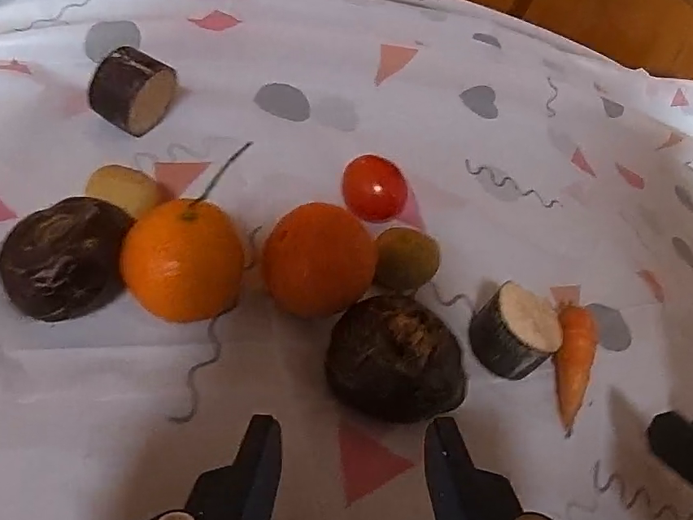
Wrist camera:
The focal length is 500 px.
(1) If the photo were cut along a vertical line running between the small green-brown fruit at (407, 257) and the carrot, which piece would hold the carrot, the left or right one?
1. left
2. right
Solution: 2.
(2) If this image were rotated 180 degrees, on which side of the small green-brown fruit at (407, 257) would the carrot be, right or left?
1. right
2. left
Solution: 2.
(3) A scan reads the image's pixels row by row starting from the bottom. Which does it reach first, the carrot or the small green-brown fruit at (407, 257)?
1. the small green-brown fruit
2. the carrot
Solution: 2.
